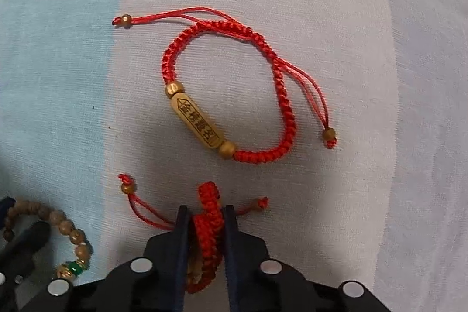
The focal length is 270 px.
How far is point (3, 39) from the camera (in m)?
0.131
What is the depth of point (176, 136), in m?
0.119
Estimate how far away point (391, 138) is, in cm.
11.2
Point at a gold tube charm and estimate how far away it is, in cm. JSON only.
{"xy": [183, 105], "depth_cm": 11.5}
